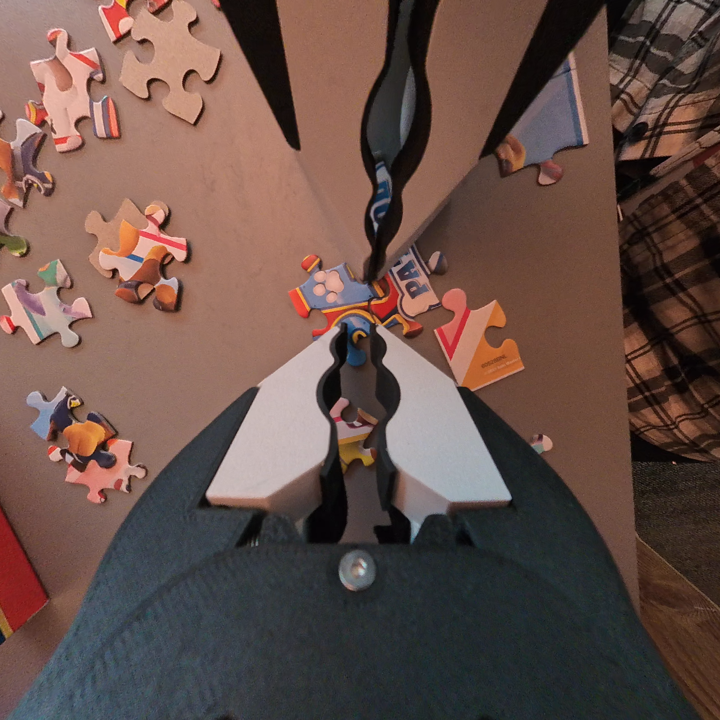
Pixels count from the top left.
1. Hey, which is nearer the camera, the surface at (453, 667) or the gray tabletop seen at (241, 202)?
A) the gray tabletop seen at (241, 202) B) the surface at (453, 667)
B
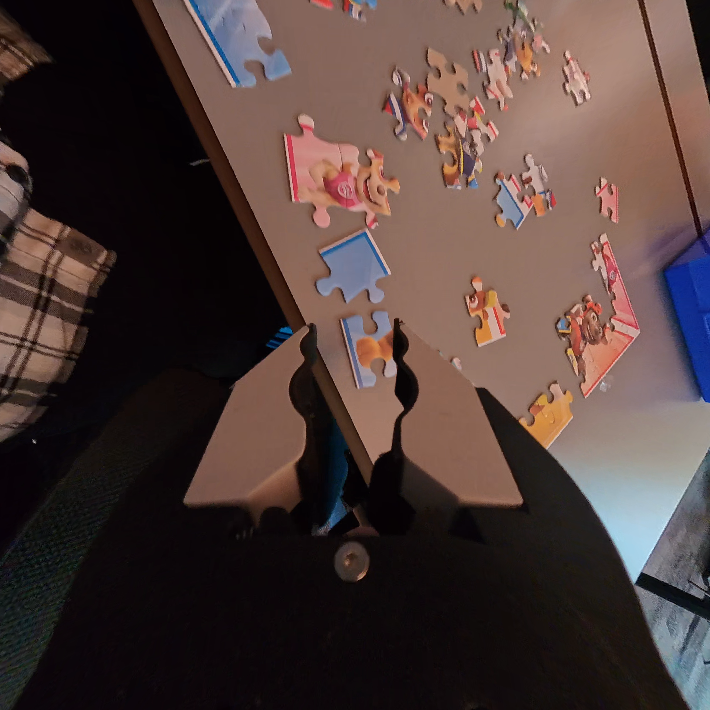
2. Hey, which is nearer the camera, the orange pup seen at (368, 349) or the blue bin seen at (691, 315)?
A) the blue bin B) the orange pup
B
